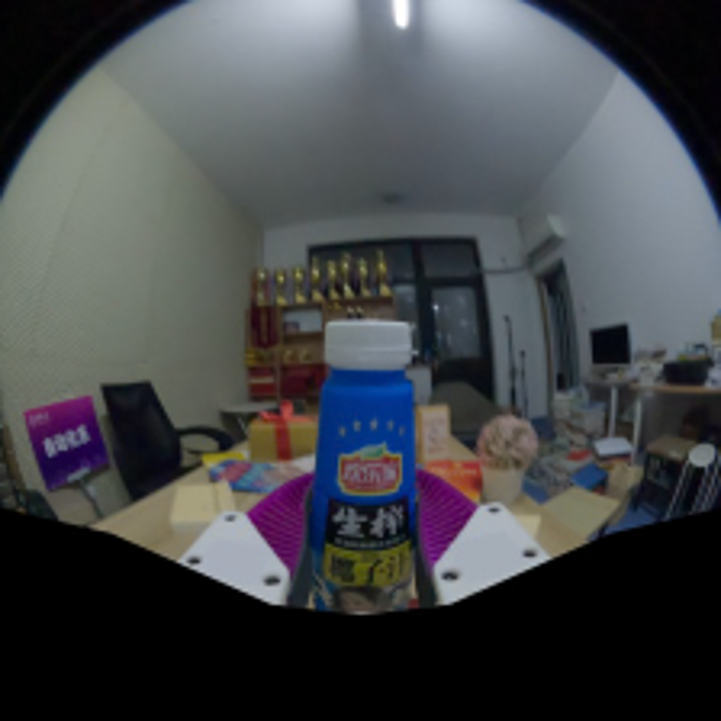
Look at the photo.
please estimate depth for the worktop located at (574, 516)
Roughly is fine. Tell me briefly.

The worktop located at (574, 516) is at a depth of 61 centimetres.

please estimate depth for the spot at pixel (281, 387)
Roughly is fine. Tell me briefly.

The spot at pixel (281, 387) is at a depth of 319 centimetres.

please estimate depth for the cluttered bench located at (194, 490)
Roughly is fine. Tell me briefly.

The cluttered bench located at (194, 490) is at a depth of 48 centimetres.

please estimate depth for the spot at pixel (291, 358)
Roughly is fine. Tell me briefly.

The spot at pixel (291, 358) is at a depth of 328 centimetres.

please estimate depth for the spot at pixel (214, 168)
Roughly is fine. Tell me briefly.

The spot at pixel (214, 168) is at a depth of 202 centimetres.

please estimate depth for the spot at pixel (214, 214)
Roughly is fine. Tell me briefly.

The spot at pixel (214, 214) is at a depth of 236 centimetres.

